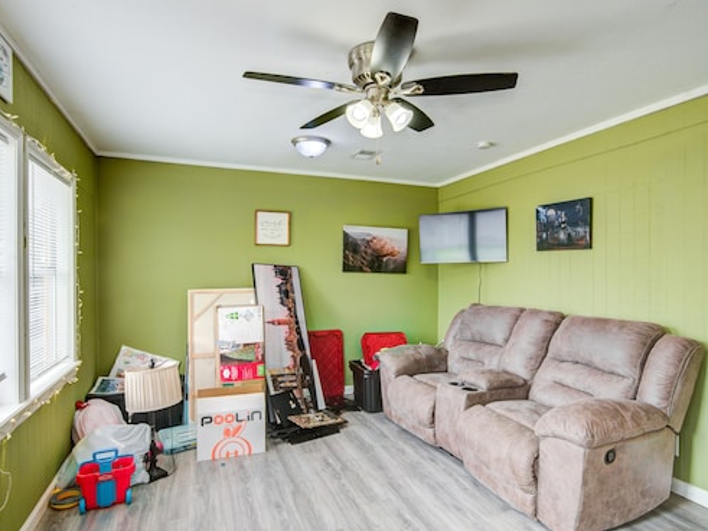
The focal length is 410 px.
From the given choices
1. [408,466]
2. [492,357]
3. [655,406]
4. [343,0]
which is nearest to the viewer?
[343,0]

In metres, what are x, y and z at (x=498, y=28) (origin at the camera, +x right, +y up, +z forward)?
(0.67, 1.10, 1.93)

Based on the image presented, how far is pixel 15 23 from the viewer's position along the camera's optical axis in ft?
6.23

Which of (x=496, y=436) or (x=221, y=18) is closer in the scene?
(x=221, y=18)

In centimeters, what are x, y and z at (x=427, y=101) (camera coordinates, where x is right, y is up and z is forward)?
(48, 107, 270)

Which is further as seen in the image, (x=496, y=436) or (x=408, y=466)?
(x=408, y=466)

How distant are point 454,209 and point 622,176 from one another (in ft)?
6.72

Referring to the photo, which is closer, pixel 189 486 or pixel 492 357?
pixel 189 486

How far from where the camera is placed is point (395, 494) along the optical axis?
8.68ft

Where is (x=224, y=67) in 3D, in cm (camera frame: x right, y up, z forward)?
(-72, 110, 230)

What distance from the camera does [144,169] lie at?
13.2 feet

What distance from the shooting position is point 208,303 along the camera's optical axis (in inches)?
158

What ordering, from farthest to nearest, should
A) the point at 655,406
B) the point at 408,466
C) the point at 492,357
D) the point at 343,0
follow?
the point at 492,357 → the point at 408,466 → the point at 655,406 → the point at 343,0

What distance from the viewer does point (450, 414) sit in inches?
119

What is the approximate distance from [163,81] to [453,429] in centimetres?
301

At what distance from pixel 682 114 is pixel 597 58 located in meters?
0.96

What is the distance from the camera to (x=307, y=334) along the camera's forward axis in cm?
444

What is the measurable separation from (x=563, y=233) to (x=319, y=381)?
2.72 metres

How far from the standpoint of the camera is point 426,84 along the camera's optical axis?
1971 mm

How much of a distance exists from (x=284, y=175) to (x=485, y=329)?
265 centimetres

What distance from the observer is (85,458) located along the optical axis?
2.74m

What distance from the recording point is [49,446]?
2.51m

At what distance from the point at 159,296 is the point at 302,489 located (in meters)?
2.38
